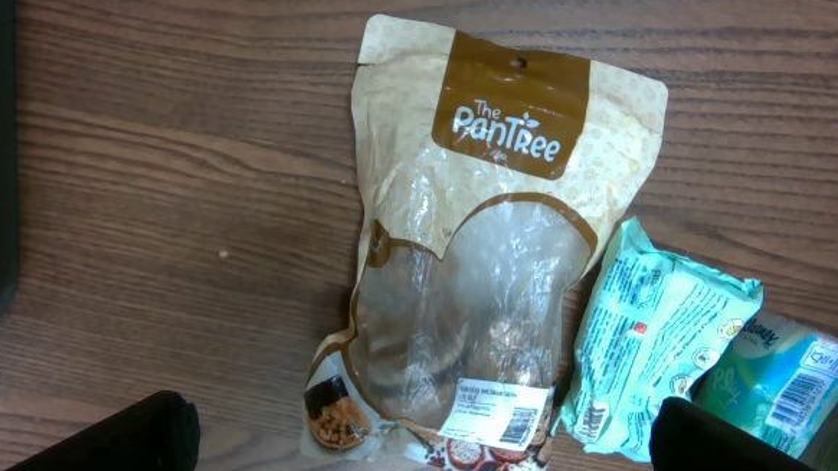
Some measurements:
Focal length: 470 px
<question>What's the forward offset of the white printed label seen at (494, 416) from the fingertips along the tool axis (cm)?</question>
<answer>10.1 cm.</answer>
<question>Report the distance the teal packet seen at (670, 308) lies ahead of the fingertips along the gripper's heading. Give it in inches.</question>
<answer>4.7 in.</answer>
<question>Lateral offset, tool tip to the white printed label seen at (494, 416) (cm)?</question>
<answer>3.8 cm right.</answer>
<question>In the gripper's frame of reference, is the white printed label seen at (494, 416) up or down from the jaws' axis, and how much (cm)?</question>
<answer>10.1 cm down.</answer>
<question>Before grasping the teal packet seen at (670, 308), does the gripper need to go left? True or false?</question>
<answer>False.</answer>
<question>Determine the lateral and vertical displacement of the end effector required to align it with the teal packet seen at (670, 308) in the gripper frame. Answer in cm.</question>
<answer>12.2 cm right, 5.1 cm down.</answer>
